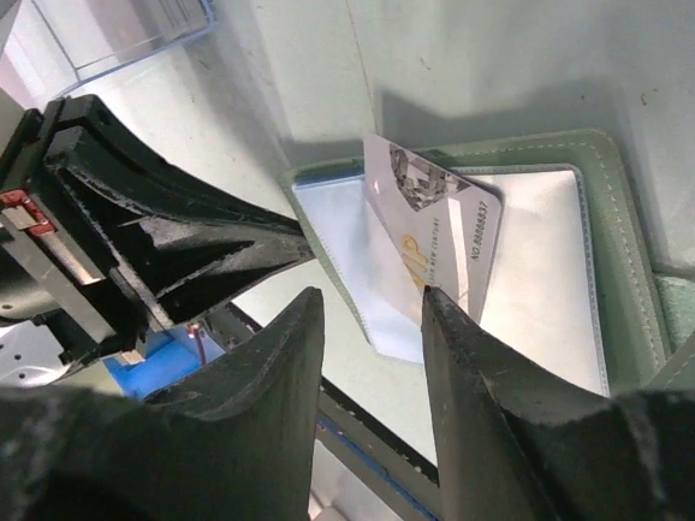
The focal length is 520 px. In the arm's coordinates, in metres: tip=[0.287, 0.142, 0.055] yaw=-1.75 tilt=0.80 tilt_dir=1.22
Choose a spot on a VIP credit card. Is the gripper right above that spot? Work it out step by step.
VIP credit card: at (435, 211)
Going straight down, the gripper lands at: (463, 225)
Offset right in the picture ≈ -0.011 m
Offset up in the picture ≈ -0.001 m
Picture right, in the arm's axes = (cos(yaw), sin(yaw)) = (cos(-1.75), sin(-1.75)) = (-0.178, -0.984)
Picture up, in the arm's axes = (-sin(yaw), cos(yaw)) = (0.984, -0.178)
Move = offset right × picture right + offset up × picture up = -0.011 × (-0.178, -0.984) + (-0.001) × (0.984, -0.178) = (0.001, 0.011) m
Goal = tip + move = (0.287, 0.142) + (0.001, 0.011) = (0.288, 0.153) m
Length of the move = √(0.001² + 0.011²) = 0.011 m
Lined up (within 0.02 m)? 0.011 < 0.02, so yes
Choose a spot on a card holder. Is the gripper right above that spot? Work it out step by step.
Card holder: at (661, 331)
Going straight down, the gripper lands at: (463, 225)
Offset right in the picture ≈ 0.064 m
Offset up in the picture ≈ 0.000 m
Picture right, in the arm's axes = (cos(yaw), sin(yaw)) = (cos(-1.75), sin(-1.75)) = (-0.178, -0.984)
Picture up, in the arm's axes = (-sin(yaw), cos(yaw)) = (0.984, -0.178)
Move = offset right × picture right + offset up × picture up = 0.064 × (-0.178, -0.984) + 0.000 × (0.984, -0.178) = (-0.011, -0.063) m
Goal = tip + move = (0.287, 0.142) + (-0.011, -0.063) = (0.276, 0.079) m
Length of the move = √((-0.011)² + (-0.063)²) = 0.064 m
Lined up (within 0.02 m)? 0.064 ≥ 0.02, so no
